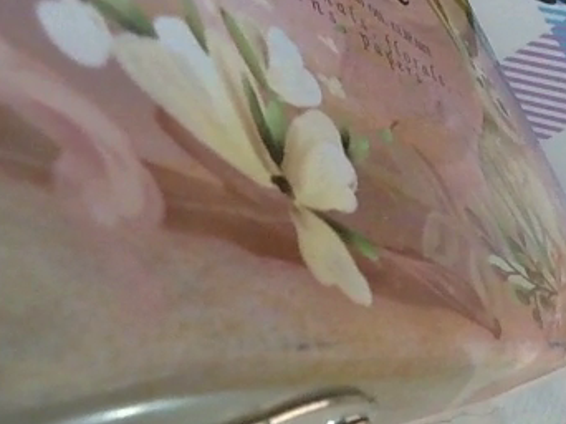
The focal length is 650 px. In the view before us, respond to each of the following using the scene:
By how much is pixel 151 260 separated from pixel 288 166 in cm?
2.6

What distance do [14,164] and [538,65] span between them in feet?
2.061

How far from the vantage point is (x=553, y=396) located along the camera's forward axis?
338 mm

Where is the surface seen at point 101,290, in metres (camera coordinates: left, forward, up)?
(0.014, 0.051, -0.006)

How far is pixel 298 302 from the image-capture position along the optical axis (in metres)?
0.066

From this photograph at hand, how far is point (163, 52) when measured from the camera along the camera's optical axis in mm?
70

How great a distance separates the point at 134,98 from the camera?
6.3 centimetres

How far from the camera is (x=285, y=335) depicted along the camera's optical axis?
62 mm

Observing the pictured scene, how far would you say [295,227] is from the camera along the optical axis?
72 millimetres

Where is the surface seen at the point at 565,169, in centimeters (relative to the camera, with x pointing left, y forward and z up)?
(-26.7, 59.7, 4.1)

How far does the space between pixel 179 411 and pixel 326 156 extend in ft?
0.135

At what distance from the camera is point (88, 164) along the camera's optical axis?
0.055 meters

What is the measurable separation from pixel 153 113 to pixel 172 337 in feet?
0.074

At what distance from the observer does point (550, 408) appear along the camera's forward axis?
0.325 metres

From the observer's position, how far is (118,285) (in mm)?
52

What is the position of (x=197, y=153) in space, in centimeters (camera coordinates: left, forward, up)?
(0.8, 6.6, 0.6)

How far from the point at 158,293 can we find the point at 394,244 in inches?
1.59
